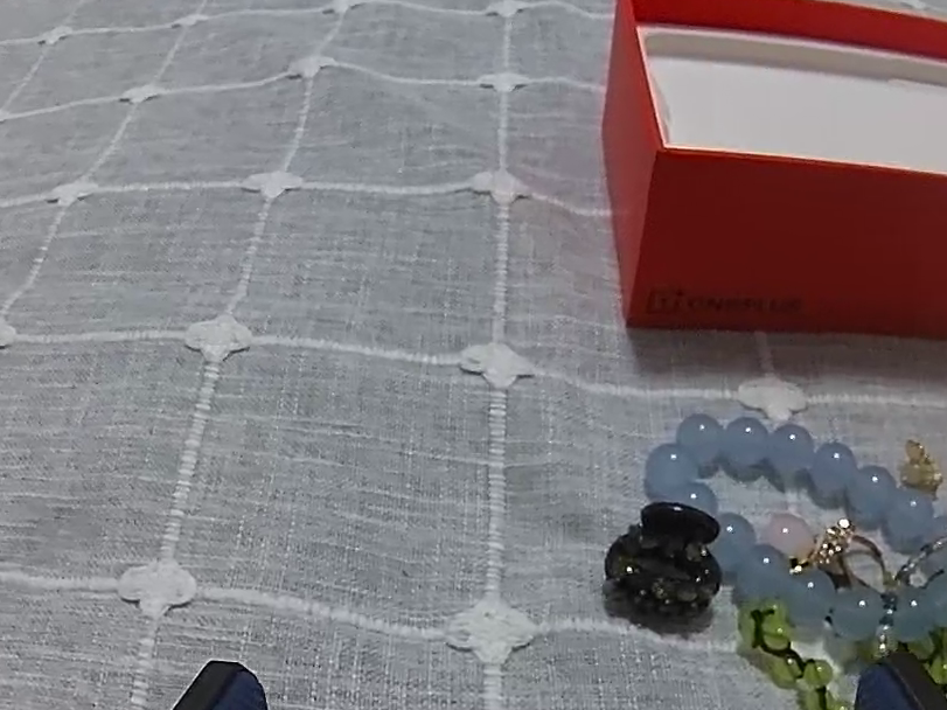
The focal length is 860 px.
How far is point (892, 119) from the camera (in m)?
0.238
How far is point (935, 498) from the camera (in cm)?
20.0
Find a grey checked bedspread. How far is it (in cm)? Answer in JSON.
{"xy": [120, 235], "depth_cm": 23.5}
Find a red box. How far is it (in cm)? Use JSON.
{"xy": [730, 235], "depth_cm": 20.2}
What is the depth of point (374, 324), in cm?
21.8
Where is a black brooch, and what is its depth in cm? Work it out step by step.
Pixel: (659, 572)
Endpoints: (663, 502), (663, 624)
Apparent span = 624 - 502 = 122 px
True span ≈ 2.6 cm
Depth = focal length * true span / apparent span = 860 * 2.6 / 122 = 18.3 cm
